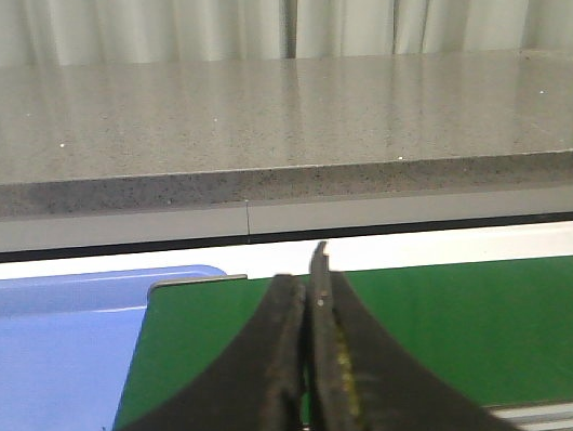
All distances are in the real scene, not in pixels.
Distance from pixel column 549, row 362 to pixel column 192, row 366? -> roughly 0.230 m
How far from pixel column 530, row 30 is pixel column 163, row 421? -> roughly 1.281 m
How far is pixel column 163, row 421 from me, looking through this camera? -> roughly 0.066 m
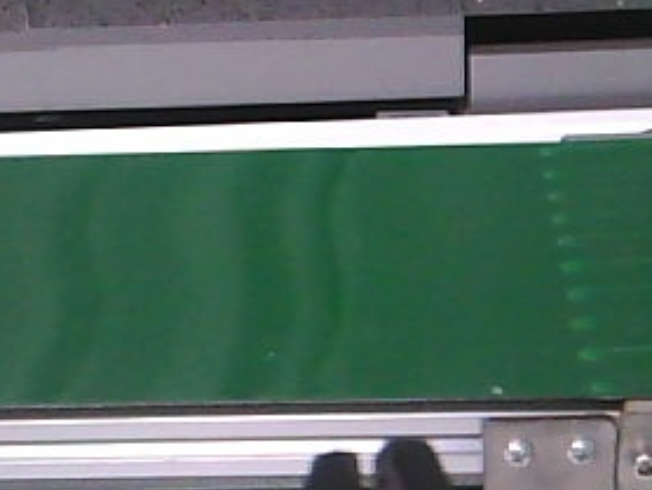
Distance from pixel column 219, row 139 to pixel column 120, row 376? -> roughly 0.303 m
How far from pixel column 320, row 139 is pixel column 202, row 179? -> roughly 0.188 m
How far is pixel column 320, row 139 from me, looking through this camera? -> roughly 0.590 m
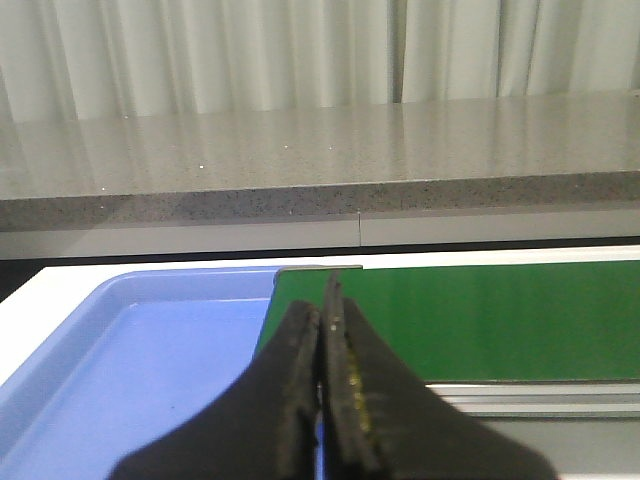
Distance from pixel column 297, row 98 to pixel column 97, row 23? -> roughly 0.468 m
How far from pixel column 182, row 30 is pixel column 22, row 90? -> roughly 0.387 m
How far is pixel column 22, row 90 from me, looking through this camera? -> roughly 1.118 m
